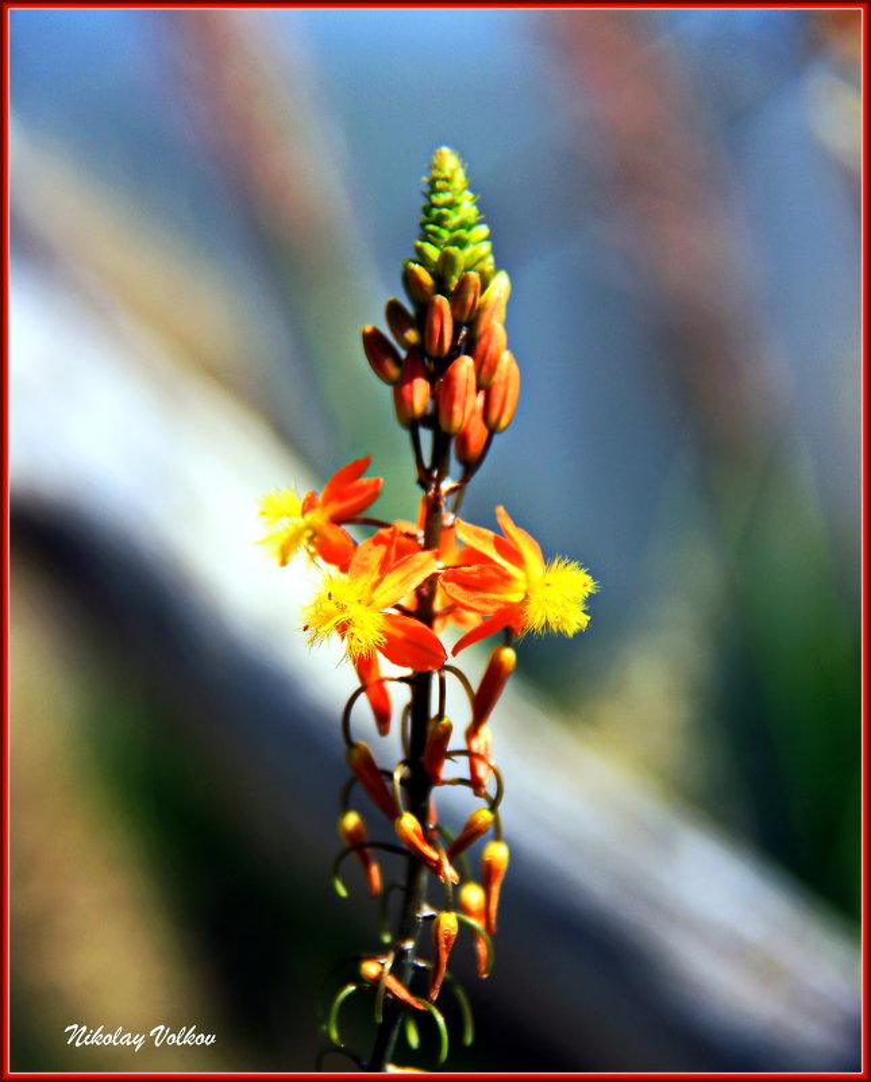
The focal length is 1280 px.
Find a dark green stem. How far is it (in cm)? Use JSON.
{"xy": [415, 782], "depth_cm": 15.9}
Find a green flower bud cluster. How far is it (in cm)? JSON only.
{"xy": [451, 227], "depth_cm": 16.0}
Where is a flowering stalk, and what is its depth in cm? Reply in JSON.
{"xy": [430, 607], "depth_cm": 16.3}
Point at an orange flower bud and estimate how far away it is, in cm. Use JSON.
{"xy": [493, 880], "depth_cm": 16.4}
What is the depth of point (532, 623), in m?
0.161
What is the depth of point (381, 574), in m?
0.158
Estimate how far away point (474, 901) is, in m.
0.165
